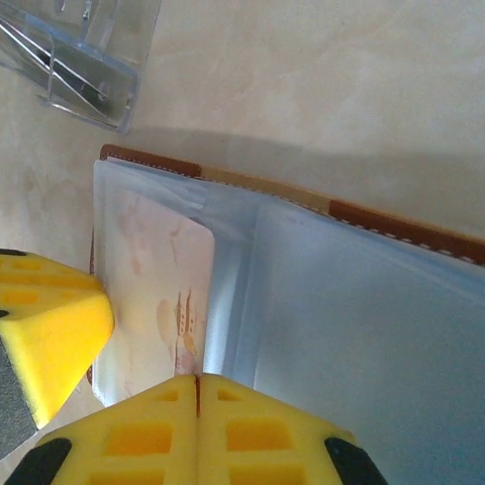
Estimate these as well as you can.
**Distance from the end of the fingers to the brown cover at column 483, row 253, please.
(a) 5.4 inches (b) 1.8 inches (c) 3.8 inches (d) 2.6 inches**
(d)

